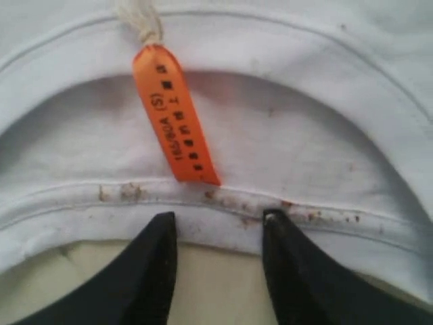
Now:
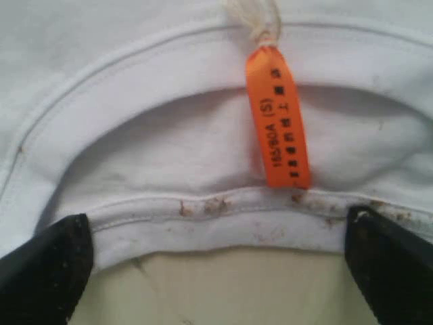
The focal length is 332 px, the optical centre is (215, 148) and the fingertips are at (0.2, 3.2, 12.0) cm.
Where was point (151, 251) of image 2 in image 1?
[75, 239]
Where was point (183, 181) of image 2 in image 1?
[101, 167]
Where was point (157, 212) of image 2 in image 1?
[78, 199]
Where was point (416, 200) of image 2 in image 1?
[325, 197]
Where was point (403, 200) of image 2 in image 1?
[312, 198]
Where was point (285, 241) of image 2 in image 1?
[202, 237]
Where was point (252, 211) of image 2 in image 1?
[169, 203]
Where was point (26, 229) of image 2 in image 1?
out of view
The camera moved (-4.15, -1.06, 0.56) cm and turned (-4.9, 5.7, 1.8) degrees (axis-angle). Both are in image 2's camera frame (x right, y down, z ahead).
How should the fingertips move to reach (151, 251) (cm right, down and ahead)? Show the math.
In image 1: (75, 239)
Lens distortion: small
With the camera's turn undone = (75, 239) rotated by (4.9, -5.7, -1.8) degrees = (40, 218)
Shift in x = 40 - 151 = -111 px
Pixels from centre = 40 - 215 = -175 px
Depth = (focal length × move right - pixels from centre × move ahead) / shift = (332 × (-4.15) - (-175) × 0.56) / (-111) = (-1377.8 - (-98)) / (-111) = -1279.8 / (-111) = 11.5 cm
Right of the camera = (x - centre x) × depth / focal length = (151 - 215) × 11.5 / 332 = -2.2 cm
Down from the camera = (y - centre y) × depth / focal length = (251 - 148) × 11.5 / 332 = 3.6 cm
Offset = (right, down, depth) - fingertips = (-2.2, 3.6, 11.5) - (0.2, 3.2, 12.0) = (-2.4, 0.4, -0.5) cm
Would closing now pinch that exact spot? maybe
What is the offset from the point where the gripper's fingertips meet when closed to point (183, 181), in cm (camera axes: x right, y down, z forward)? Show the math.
In image 1: (101, 167)
Lens distortion: small
With the camera's turn undone = (101, 167) rotated by (4.9, -5.7, -1.8) degrees = (63, 143)
Shift in x = 63 - 183 = -120 px
Pixels from centre = 63 - 215 = -152 px
Depth = (focal length × move right - pixels from centre × move ahead) / shift = (332 × (-4.15) - (-152) × 0.56) / (-120) = (-1377.8 - (-85.12)) / (-120) = -1292.68 / (-120) = 10.8 cm
Right of the camera = (x - centre x) × depth / focal length = (183 - 215) × 10.8 / 332 = -1.0 cm
Down from the camera = (y - centre y) × depth / focal length = (181 - 148) × 10.8 / 332 = 1.1 cm
Offset = (right, down, depth) - fingertips = (-1.0, 1.1, 10.8) - (0.2, 3.2, 12.0) = (-1.2, -2.1, -1.2) cm
Would closing now pinch that exact spot? no
